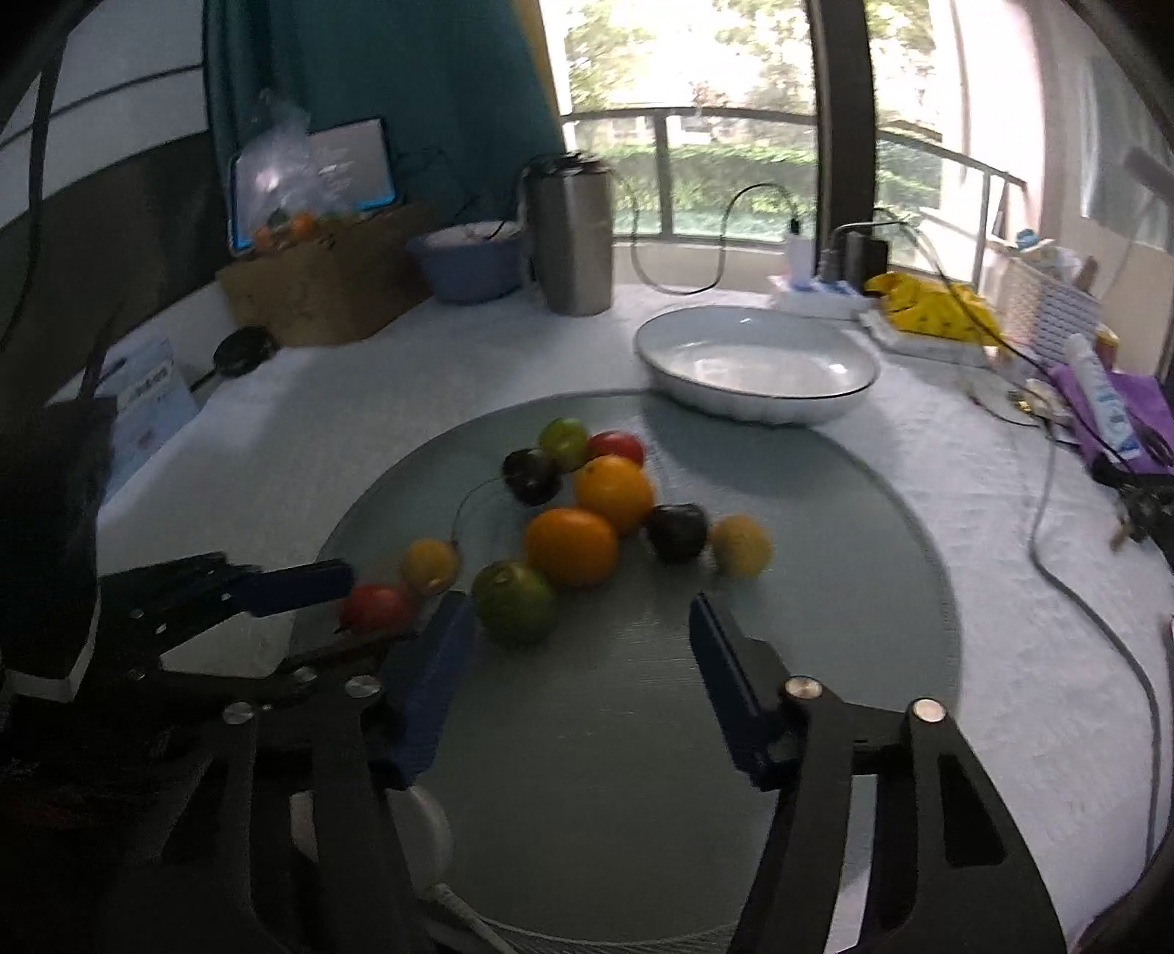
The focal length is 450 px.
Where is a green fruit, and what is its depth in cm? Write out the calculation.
Position in the image: (511, 594)
Endpoints: (505, 560), (525, 645)
Size in the image = √((525 - 505)² + (645 - 560)²) = 87 px
Actual size ≈ 3.3 cm
Depth = focal length × actual size / size in the image = 450 × 3.3 / 87 = 17.1 cm
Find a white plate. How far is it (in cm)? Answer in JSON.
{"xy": [764, 365], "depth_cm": 31.6}
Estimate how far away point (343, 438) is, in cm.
30.3
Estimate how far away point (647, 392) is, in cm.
30.6
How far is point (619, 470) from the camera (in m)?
0.191
